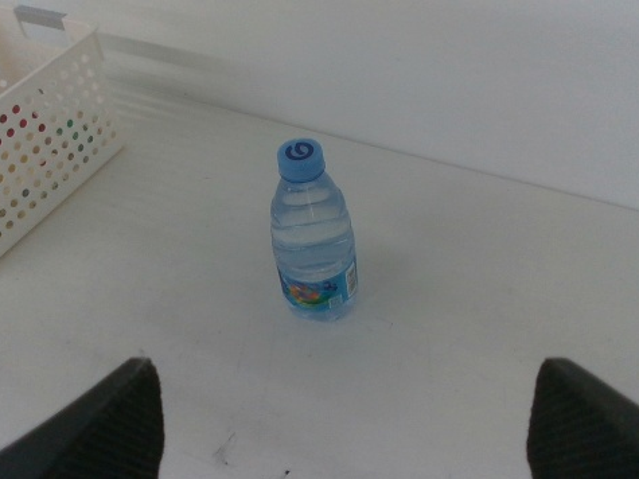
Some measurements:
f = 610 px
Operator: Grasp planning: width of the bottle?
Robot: 2.3 inches
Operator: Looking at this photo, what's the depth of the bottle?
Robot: 17.1 inches
